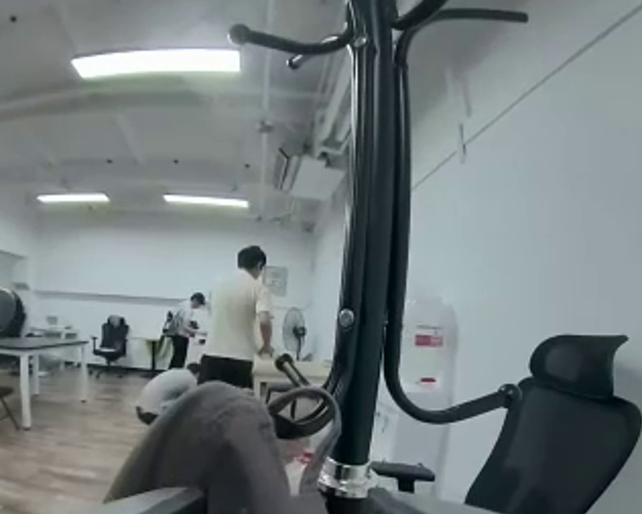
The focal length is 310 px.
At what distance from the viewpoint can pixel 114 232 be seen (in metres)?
4.899

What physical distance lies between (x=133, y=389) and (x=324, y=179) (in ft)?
13.304

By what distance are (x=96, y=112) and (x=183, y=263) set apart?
8.969ft

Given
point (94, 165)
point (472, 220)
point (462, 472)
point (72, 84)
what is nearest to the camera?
point (462, 472)

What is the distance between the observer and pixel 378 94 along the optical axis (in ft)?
0.874

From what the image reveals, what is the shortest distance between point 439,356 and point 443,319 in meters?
0.192

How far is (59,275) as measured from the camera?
177.86 inches

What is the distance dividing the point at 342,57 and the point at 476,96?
1.206 meters

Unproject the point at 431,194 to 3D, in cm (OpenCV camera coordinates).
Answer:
(72.3, -42.9, 205.2)

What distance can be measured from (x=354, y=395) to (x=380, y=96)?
0.247 m

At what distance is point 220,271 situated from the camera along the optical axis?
203.42 inches

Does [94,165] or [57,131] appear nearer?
[57,131]

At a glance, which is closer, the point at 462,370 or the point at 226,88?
the point at 462,370

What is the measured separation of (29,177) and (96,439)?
203.03 inches

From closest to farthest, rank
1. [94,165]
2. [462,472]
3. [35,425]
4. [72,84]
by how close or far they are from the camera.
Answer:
[462,472], [35,425], [72,84], [94,165]

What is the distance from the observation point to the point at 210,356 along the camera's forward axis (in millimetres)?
2083

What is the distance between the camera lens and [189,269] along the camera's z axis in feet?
16.620

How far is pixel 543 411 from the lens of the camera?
2.543 ft

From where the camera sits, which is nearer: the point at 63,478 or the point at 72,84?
the point at 63,478

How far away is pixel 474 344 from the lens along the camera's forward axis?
138.3 cm

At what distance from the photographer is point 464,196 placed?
5.572 ft

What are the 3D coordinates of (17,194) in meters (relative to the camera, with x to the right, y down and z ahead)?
(-5.442, -1.556, 4.258)

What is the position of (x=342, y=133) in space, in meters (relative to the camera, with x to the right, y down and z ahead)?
(0.203, -1.134, 2.859)
